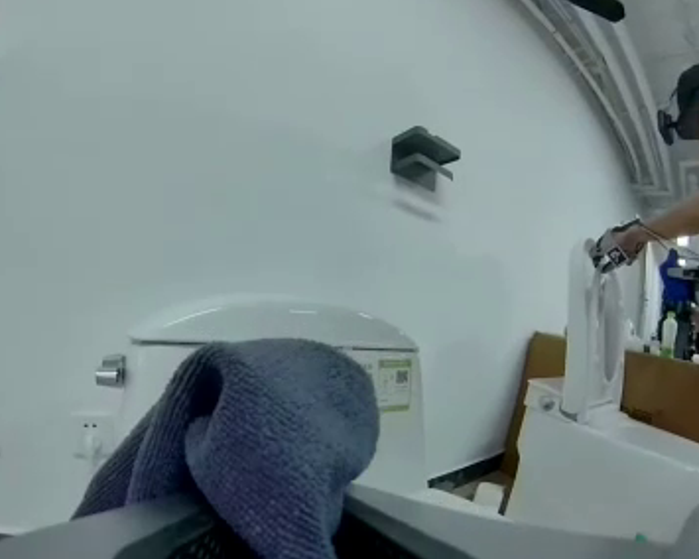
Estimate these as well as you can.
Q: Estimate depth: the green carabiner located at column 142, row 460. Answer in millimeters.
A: Not visible
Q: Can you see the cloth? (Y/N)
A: Y
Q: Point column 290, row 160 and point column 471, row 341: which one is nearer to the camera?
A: Point column 290, row 160
